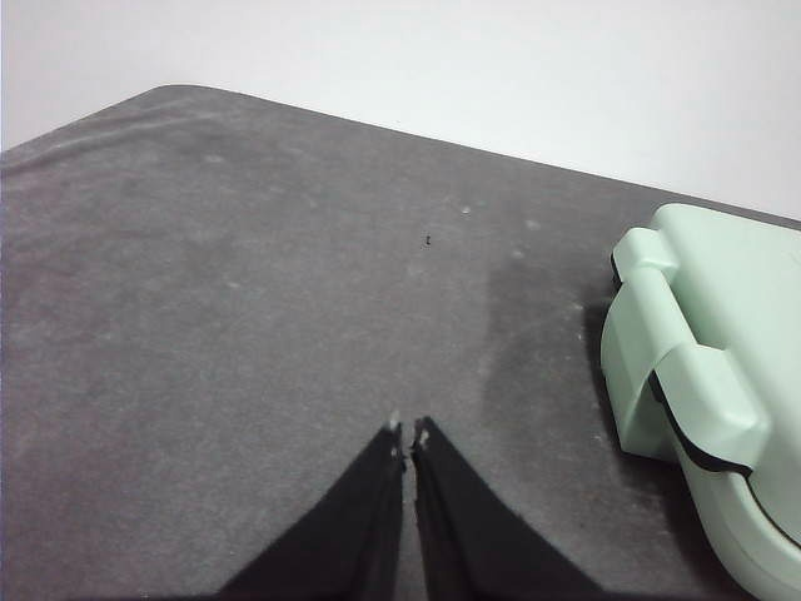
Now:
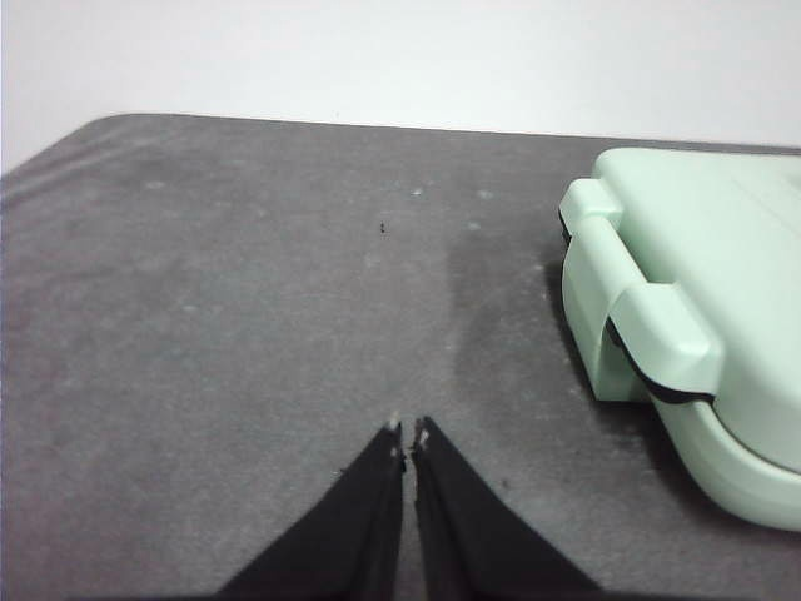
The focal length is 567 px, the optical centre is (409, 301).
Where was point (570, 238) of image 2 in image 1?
[620, 284]
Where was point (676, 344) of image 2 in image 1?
[722, 412]
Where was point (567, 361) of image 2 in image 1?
[596, 405]
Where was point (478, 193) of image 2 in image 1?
[526, 222]
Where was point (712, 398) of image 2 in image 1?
[749, 472]
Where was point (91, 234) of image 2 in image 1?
[148, 196]
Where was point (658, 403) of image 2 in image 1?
[689, 466]
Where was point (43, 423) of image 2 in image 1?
[79, 371]
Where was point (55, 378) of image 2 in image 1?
[97, 330]
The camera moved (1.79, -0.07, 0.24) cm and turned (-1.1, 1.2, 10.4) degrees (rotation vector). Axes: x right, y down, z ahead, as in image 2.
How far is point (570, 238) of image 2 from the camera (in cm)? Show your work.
Same point in image 1: (620, 284)
Lens distortion: small
Corrected for the turn = (620, 284) rotated by (1.1, -1.2, -10.4) degrees = (599, 237)
Disparity in x = 599 - 570 = 29 px
Pixels from centre = 599 - 409 = 190 px
Depth = (focal length * move right - pixels from centre * move ahead) / disparity = (567 * 1.79 - 190 * 0.24) / 29 = (1014.93 - 45.6) / 29 = 969.33 / 29 = 33.4 cm
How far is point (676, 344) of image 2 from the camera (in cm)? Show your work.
Same point in image 1: (722, 412)
Lens distortion: small
Corrected for the turn = (722, 412) rotated by (1.1, -1.2, -10.4) degrees = (720, 343)
Disparity in x = 720 - 676 = 44 px
Pixels from centre = 720 - 409 = 311 px
Depth = (focal length * move right - pixels from centre * move ahead) / disparity = (567 * 1.79 - 311 * 0.24) / 44 = (1014.93 - 74.64) / 44 = 940.29 / 44 = 21.4 cm
